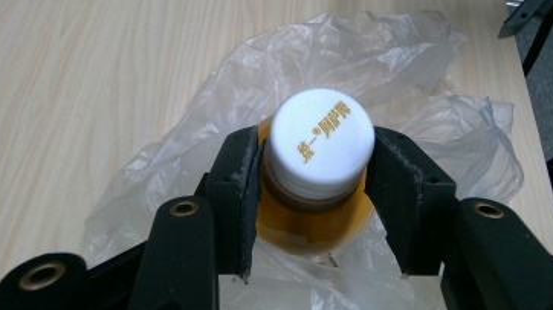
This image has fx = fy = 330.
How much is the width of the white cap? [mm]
My estimate is 24 mm.
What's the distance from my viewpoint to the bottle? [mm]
About 89 mm from the camera.
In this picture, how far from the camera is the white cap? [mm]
It's 77 mm away.
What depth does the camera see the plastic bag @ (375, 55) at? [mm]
I'd estimate 268 mm.
